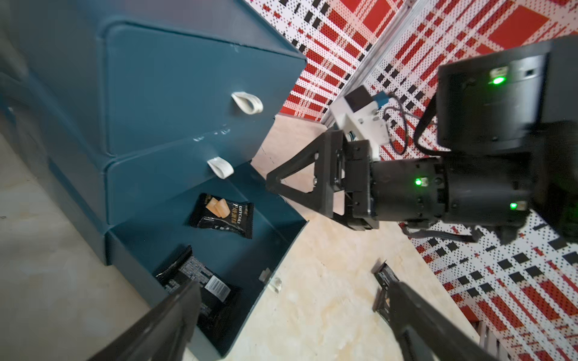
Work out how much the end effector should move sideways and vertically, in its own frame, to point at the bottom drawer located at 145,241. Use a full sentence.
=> To line the gripper up with the bottom drawer located at 145,241 in its own frame, it should move 16.7 centimeters left and 7.7 centimeters down.
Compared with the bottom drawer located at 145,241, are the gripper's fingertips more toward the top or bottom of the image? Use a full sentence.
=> The gripper's fingertips are closer to the bottom edge than the bottom drawer located at 145,241.
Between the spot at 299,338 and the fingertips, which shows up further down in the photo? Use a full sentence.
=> The spot at 299,338 is further down in the photo.
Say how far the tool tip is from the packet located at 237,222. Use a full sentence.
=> The distance separating the packet located at 237,222 from the fingertips is 20.8 centimeters.
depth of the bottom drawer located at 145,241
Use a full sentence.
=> Along the camera's viewing axis, the bottom drawer located at 145,241 is 23.1 centimeters out.
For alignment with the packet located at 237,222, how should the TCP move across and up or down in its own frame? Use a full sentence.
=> The sideways and vertical offset from the gripper's axis to the packet located at 237,222 is 7.7 centimeters left and 9.5 centimeters down.
